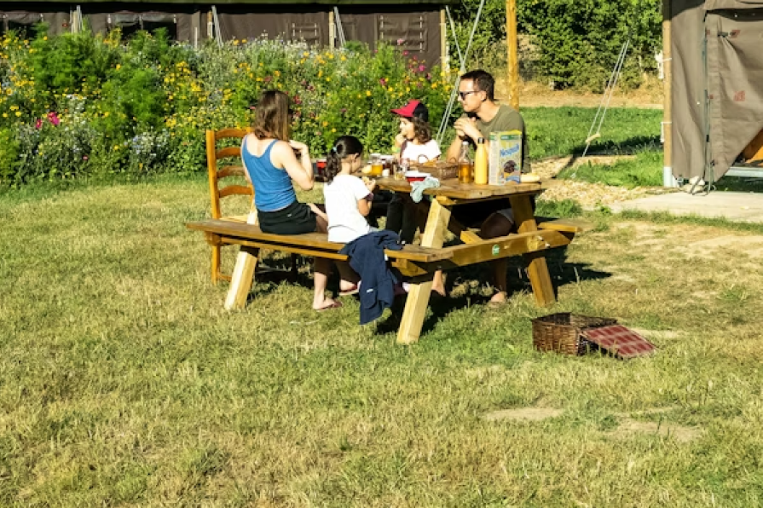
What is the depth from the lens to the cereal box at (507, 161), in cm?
712.5
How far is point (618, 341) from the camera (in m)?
6.027
